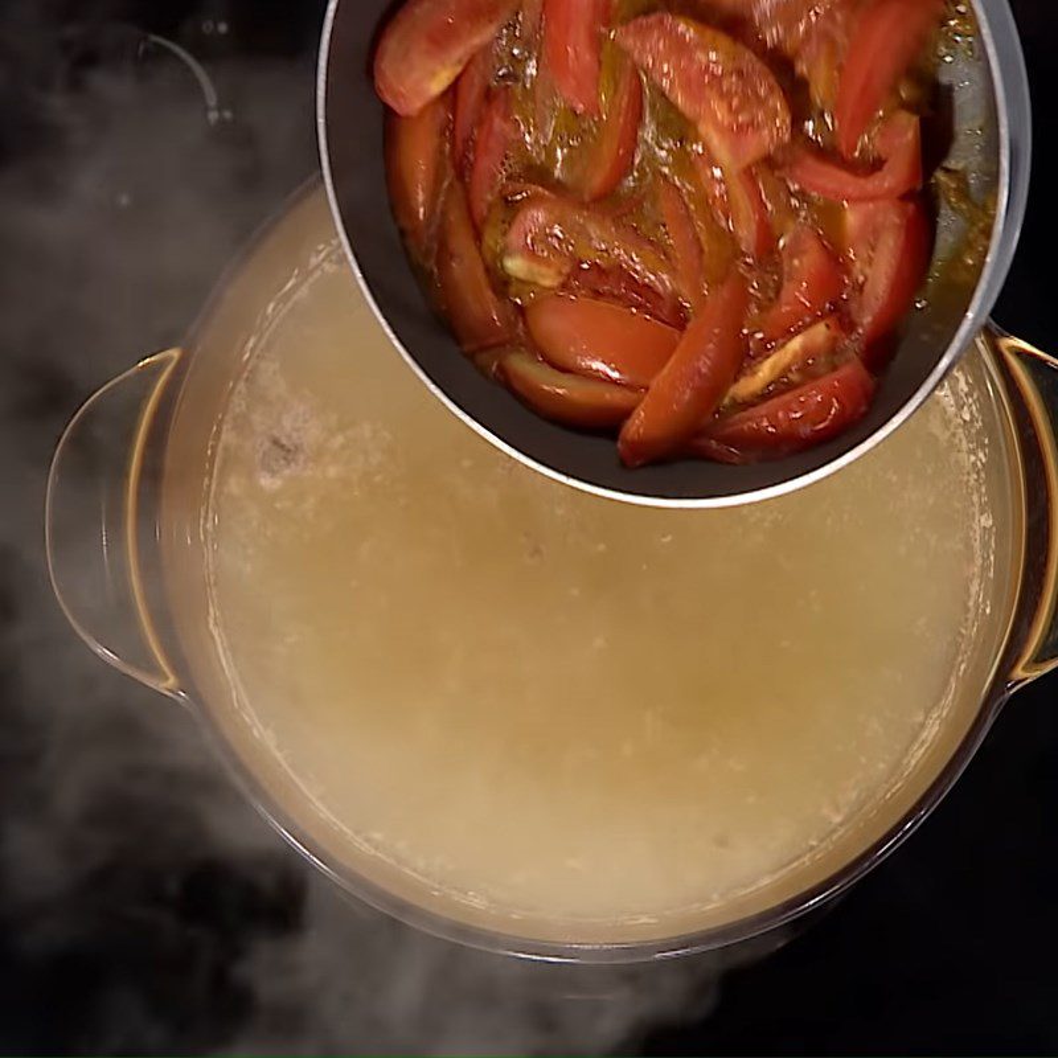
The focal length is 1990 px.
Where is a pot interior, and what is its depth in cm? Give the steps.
Location: (564, 640)
Endpoints: (160, 528), (967, 739)
Size in the image = √((967 - 160)² + (739 - 528)²) = 834 px
True size ≈ 23.9 cm
Depth = focal length × true size / size in the image = 1990 × 23.9 / 834 = 57.0 cm
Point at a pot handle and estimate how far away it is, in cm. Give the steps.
Location: (109, 524)
Endpoints: (111, 381), (114, 667)
Size in the image = √((114 - 111)² + (667 - 381)²) = 286 px
True size ≈ 8.4 cm
Depth = focal length × true size / size in the image = 1990 × 8.4 / 286 = 58.4 cm
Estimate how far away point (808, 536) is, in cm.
56.4
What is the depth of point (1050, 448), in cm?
55.5
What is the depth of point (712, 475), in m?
0.485
